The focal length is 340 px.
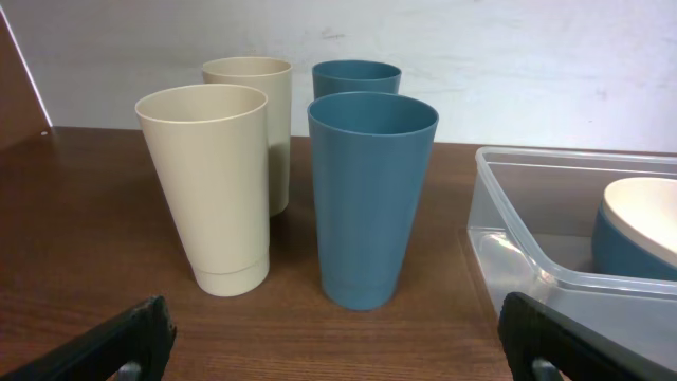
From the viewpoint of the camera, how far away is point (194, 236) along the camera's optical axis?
26.8 cm

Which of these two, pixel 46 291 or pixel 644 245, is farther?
pixel 46 291

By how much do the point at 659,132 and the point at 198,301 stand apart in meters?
0.772

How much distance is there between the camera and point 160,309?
0.090 metres

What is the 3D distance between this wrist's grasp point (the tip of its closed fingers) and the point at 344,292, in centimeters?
20.2

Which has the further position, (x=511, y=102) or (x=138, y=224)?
(x=511, y=102)

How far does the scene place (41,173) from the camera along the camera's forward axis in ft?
1.609

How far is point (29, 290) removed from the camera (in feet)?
1.007

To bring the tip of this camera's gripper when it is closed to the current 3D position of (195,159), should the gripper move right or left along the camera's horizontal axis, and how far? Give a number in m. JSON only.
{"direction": "left", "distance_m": 0.093}

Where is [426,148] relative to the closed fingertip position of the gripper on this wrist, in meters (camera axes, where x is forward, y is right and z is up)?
(0.124, 0.057, 0.061)

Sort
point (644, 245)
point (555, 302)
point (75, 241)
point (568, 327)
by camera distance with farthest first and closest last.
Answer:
1. point (75, 241)
2. point (644, 245)
3. point (555, 302)
4. point (568, 327)

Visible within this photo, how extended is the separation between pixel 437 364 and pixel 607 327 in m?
0.116

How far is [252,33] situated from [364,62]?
26.7cm

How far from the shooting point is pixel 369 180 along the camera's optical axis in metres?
0.218

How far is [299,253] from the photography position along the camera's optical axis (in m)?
0.358

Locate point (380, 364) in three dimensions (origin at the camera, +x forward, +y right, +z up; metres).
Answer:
(0.256, 0.030, -0.130)

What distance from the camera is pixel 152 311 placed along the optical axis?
8.6 centimetres

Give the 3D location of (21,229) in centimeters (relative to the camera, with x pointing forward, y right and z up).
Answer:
(38.0, -35.5, -4.2)

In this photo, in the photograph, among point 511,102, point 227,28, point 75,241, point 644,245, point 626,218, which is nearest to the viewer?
point 644,245

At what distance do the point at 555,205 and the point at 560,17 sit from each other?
1.060 feet

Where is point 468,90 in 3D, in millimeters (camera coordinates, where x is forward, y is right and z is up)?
(573, 215, 169)

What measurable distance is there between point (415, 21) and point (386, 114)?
326 mm

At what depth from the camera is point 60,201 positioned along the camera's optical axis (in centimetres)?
42.8

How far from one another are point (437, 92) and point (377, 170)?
16.56 inches

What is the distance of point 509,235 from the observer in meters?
0.258

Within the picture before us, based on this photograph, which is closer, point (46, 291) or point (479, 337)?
point (479, 337)

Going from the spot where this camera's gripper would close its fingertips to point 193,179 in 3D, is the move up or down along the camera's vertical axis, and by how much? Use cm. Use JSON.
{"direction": "up", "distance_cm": 4.2}
